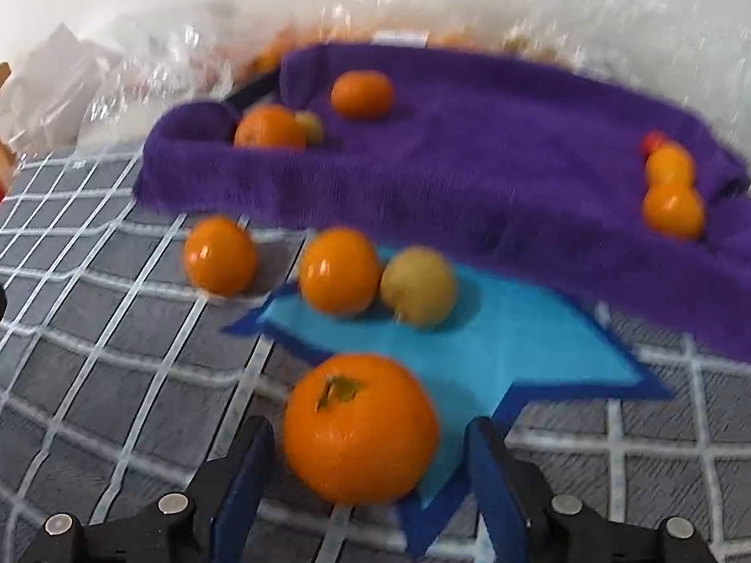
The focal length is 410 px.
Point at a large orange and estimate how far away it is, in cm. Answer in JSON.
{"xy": [359, 430], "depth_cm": 9.2}
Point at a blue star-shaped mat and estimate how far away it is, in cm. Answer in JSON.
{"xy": [525, 347], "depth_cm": 13.9}
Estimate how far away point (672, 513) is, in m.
0.093
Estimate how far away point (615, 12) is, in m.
0.240
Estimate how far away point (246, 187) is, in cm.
17.9
